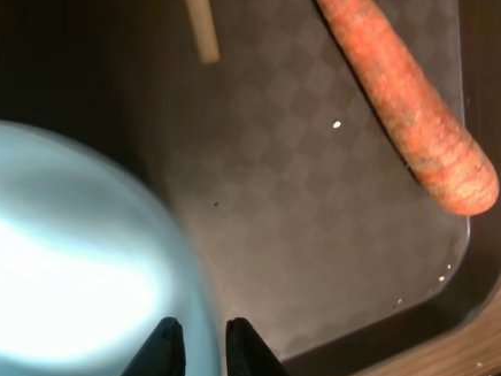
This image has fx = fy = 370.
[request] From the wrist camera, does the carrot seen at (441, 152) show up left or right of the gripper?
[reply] right
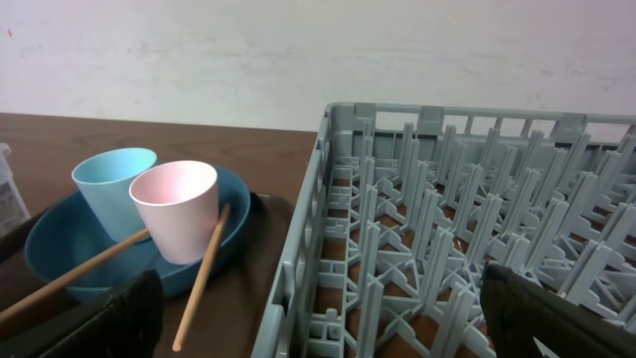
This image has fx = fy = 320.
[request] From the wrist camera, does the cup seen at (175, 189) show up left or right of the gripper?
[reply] left
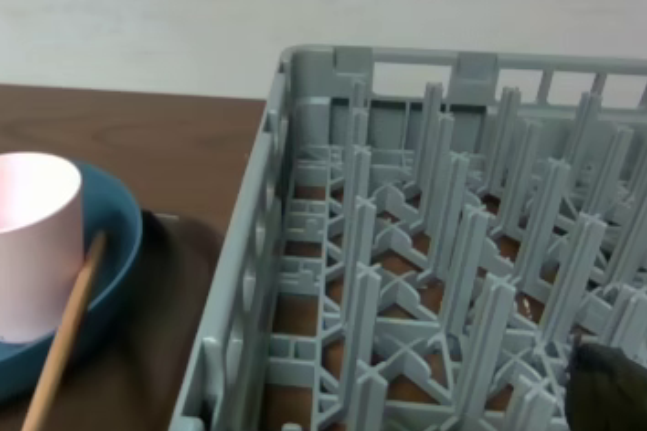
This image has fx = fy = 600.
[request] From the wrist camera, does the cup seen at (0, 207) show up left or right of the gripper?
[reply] left
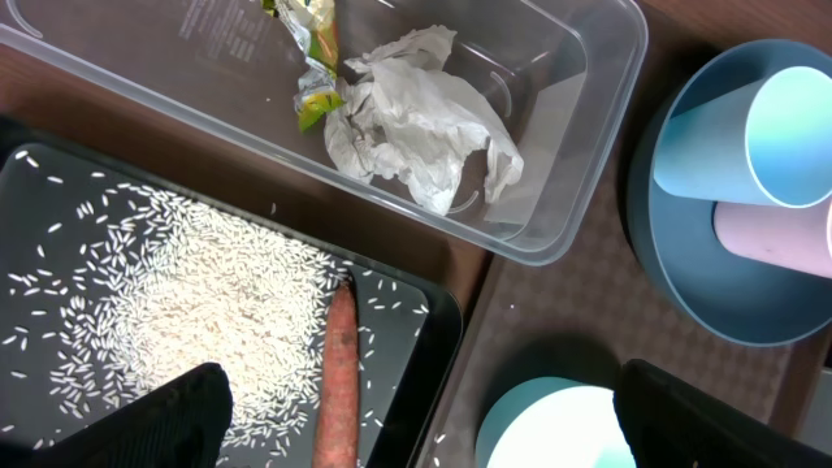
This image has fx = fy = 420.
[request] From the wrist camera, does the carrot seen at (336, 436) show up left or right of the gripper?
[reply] left
